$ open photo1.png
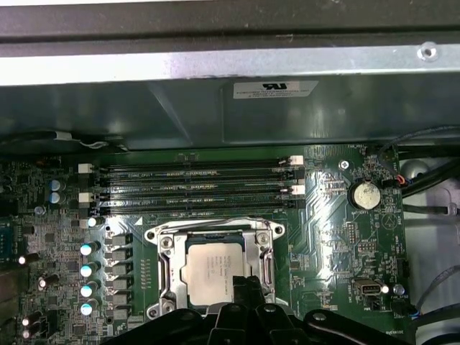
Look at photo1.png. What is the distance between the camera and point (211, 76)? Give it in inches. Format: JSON {"answer_in": 3}
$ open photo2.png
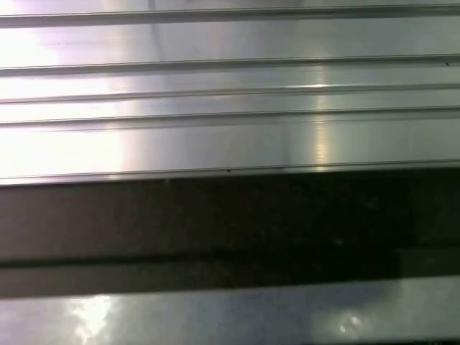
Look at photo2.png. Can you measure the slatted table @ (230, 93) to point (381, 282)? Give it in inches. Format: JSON {"answer_in": 6}
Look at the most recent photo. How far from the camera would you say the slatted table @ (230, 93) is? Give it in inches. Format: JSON {"answer_in": 8}
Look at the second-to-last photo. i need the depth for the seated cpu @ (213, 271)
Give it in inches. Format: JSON {"answer_in": 8}
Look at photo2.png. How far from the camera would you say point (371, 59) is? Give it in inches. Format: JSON {"answer_in": 8}
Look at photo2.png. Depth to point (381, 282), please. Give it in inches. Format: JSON {"answer_in": 7}
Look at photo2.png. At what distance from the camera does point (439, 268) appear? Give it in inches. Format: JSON {"answer_in": 7}
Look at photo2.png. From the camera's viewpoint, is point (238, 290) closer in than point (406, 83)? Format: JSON {"answer": true}
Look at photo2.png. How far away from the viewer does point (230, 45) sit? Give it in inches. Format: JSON {"answer_in": 8}
